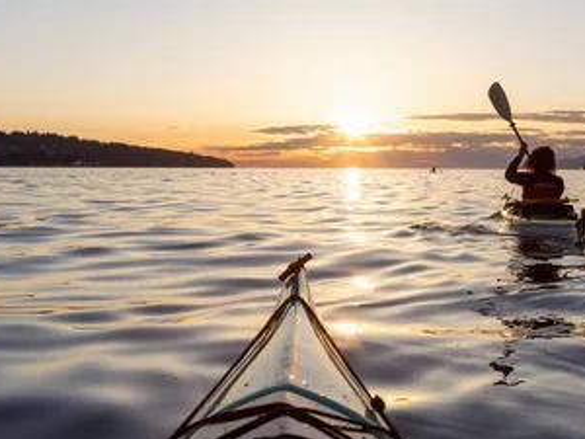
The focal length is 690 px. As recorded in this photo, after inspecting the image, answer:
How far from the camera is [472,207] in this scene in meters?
34.5

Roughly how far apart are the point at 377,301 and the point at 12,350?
5250 millimetres

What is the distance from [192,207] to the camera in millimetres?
32189

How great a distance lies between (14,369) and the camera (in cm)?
692

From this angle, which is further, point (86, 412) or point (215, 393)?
point (86, 412)

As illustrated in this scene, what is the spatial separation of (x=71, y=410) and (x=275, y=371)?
258 centimetres

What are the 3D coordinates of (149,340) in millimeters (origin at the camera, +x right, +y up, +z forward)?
(-1653, -1398, 8070)

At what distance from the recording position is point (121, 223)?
908 inches

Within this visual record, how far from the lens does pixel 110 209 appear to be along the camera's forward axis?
2980 cm

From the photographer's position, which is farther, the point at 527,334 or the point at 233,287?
the point at 233,287

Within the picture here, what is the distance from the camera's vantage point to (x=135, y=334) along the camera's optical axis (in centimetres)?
833

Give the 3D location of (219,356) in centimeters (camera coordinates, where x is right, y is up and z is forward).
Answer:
(-78, -145, 742)

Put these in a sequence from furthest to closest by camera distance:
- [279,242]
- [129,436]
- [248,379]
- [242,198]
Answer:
[242,198], [279,242], [129,436], [248,379]

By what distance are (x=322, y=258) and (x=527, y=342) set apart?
760 cm

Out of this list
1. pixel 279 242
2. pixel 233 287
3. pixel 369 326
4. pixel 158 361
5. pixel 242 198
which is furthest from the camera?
pixel 242 198

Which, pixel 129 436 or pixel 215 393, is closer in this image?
pixel 215 393

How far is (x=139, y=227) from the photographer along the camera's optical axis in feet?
71.3

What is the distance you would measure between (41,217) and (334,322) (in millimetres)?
18450

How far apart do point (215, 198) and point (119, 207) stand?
37.1 feet

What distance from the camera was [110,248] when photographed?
16.3 metres

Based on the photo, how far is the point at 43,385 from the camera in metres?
6.45

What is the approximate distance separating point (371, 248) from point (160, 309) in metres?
8.28

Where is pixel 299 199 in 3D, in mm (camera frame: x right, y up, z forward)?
(438, 1198, 42933)
